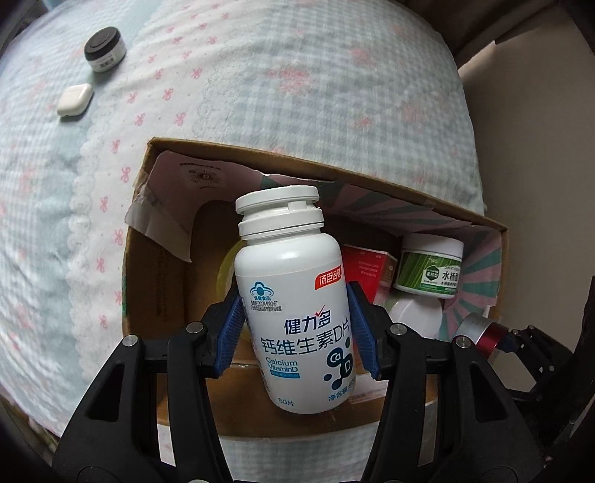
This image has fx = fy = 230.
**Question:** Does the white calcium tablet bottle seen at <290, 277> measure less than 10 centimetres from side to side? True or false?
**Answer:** True.

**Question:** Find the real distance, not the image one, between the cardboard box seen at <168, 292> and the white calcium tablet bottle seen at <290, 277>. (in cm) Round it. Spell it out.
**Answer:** Twelve centimetres.

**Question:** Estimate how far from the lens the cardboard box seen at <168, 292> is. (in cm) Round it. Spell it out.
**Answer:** Fifteen centimetres.

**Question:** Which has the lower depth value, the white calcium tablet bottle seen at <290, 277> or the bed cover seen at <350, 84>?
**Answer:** The white calcium tablet bottle.

